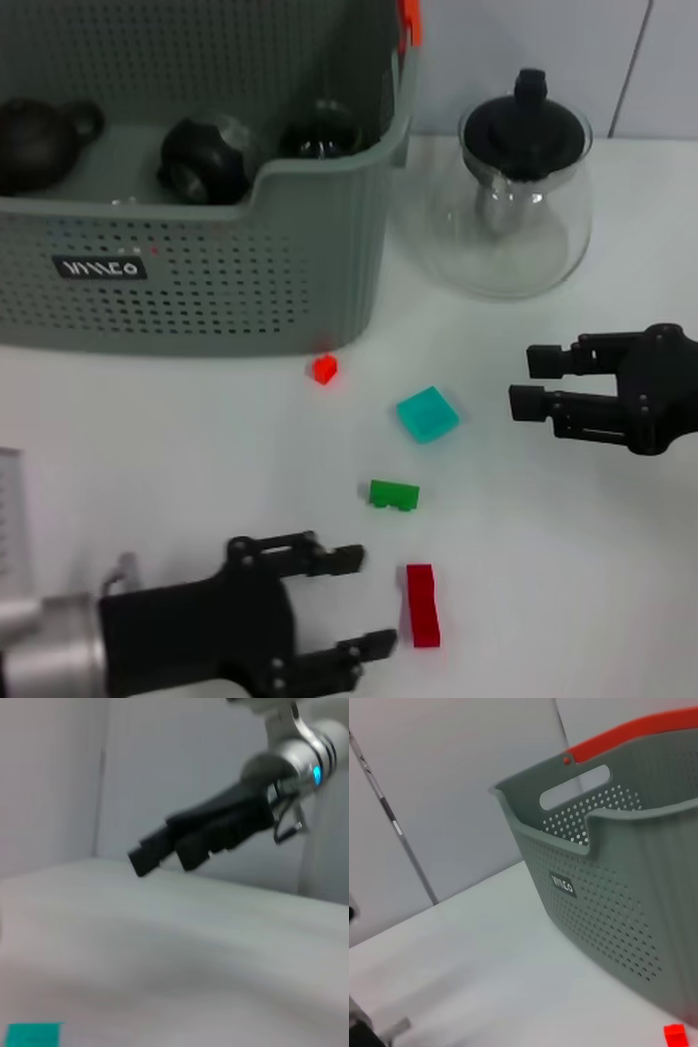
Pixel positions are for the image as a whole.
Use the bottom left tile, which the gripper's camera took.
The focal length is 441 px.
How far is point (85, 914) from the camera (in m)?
0.539
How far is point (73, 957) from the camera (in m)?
0.419
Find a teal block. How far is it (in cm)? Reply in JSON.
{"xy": [33, 1035], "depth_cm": 27.5}
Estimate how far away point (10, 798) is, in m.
0.635
